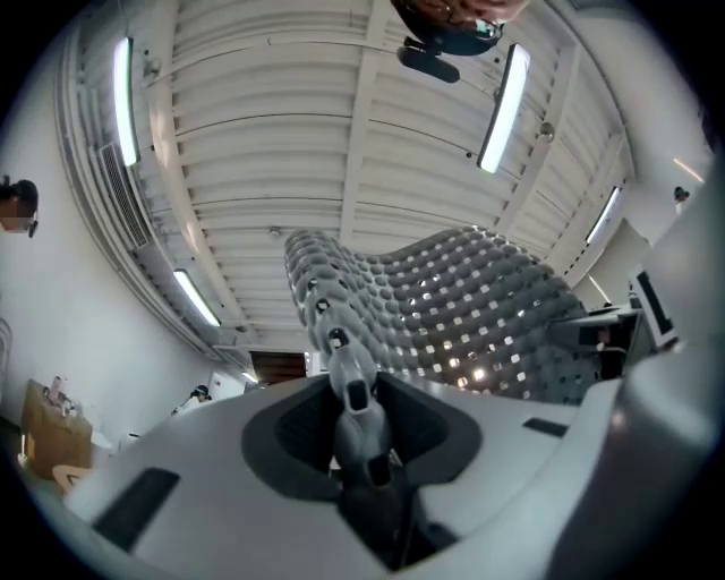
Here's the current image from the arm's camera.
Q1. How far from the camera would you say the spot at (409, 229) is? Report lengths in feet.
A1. 5.7 ft.

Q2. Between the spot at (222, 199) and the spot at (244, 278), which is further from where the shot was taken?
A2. The spot at (244, 278).

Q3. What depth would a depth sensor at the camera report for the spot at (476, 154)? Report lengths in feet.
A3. 3.8 ft.

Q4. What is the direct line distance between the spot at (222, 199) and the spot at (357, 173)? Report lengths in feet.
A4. 4.2 ft.

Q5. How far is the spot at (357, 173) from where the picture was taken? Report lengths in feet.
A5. 3.9 ft.

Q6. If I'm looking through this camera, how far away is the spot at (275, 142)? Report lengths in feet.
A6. 3.3 ft.

